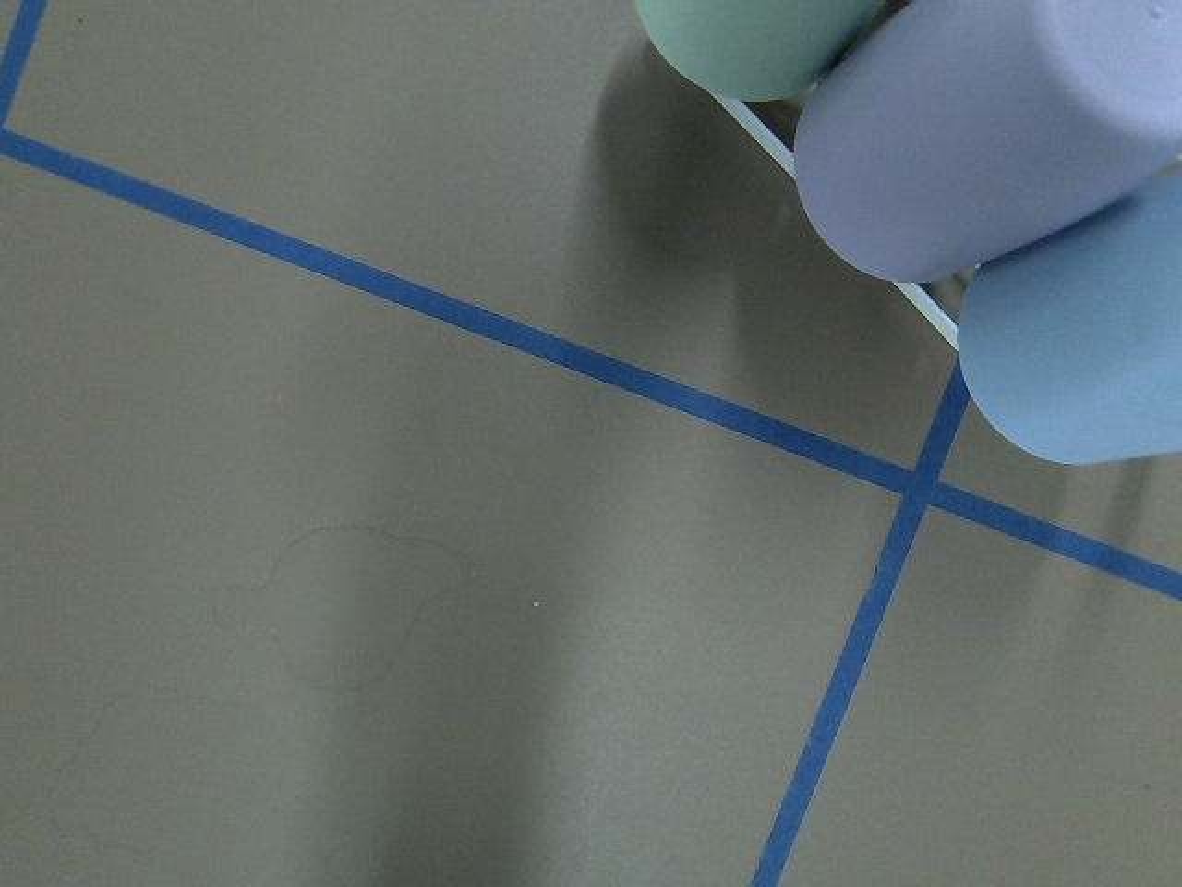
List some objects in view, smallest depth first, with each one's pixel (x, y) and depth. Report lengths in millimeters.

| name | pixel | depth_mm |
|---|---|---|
| purple plastic cup | [963, 133] | 202 |
| light blue plastic cup | [1070, 340] | 225 |
| white rack | [737, 109] | 325 |

